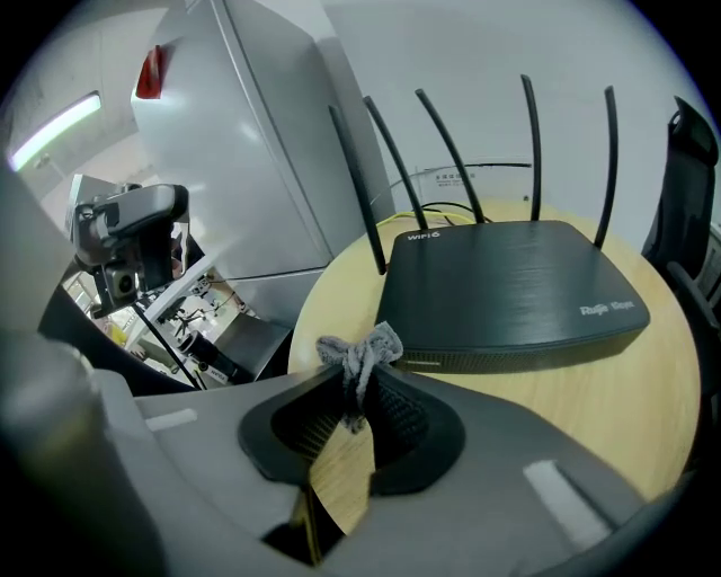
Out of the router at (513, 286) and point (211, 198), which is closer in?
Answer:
the router at (513, 286)
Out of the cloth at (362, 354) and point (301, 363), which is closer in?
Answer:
the cloth at (362, 354)
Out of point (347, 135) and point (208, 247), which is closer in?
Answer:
point (347, 135)
